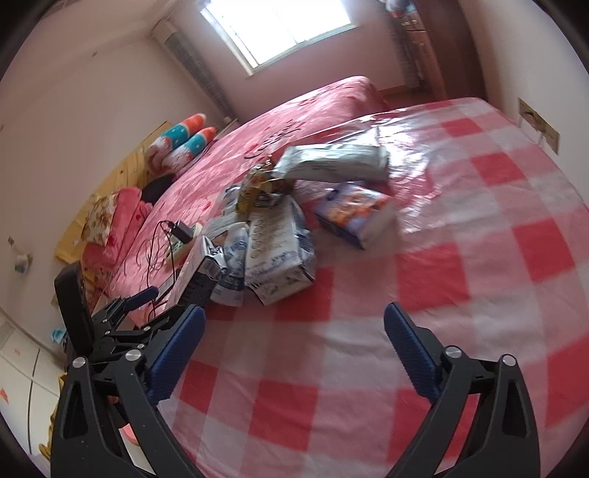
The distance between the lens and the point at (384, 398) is 11.4 centimeters.
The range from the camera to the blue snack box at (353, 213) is 20.1 centimeters.
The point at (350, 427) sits 11.1 centimeters from the camera.
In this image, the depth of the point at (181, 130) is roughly 174.1 centimeters.
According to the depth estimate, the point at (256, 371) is 17.6 centimeters from the camera.
